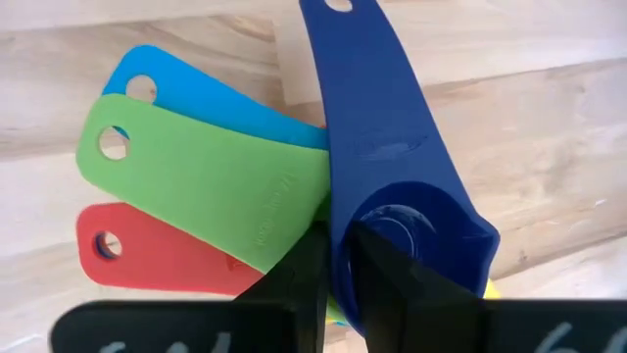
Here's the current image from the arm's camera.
sideways offset the light blue handle vs gripper
Left: 4.6cm
